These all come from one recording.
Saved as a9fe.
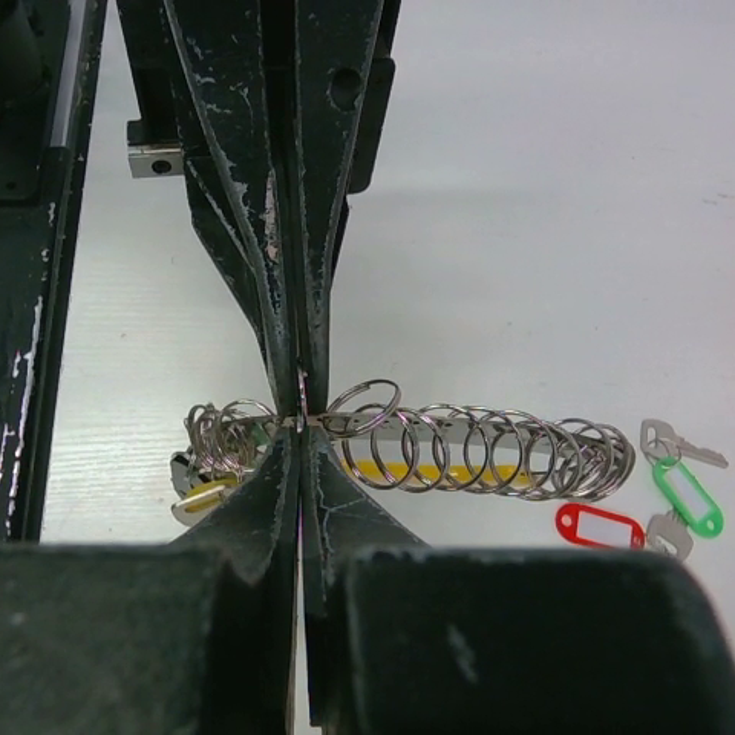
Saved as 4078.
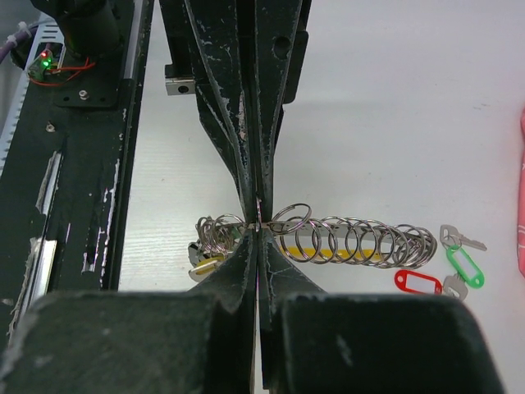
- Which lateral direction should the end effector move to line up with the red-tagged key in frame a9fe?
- right
